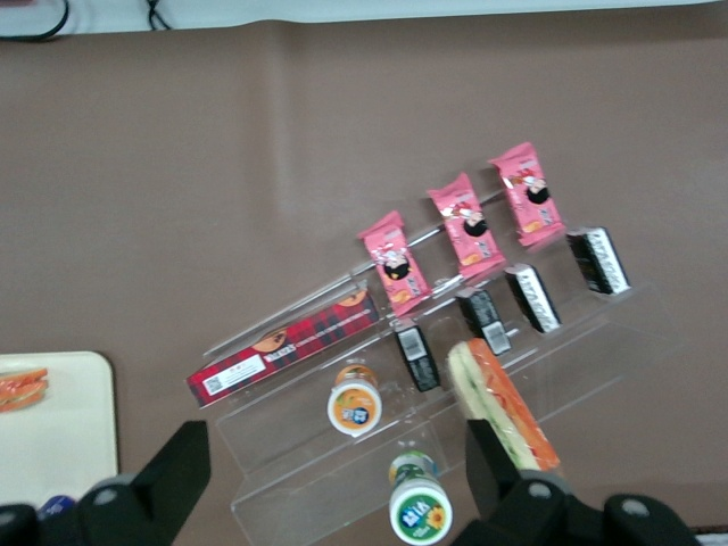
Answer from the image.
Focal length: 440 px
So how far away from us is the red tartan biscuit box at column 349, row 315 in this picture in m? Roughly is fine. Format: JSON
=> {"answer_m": 0.50}
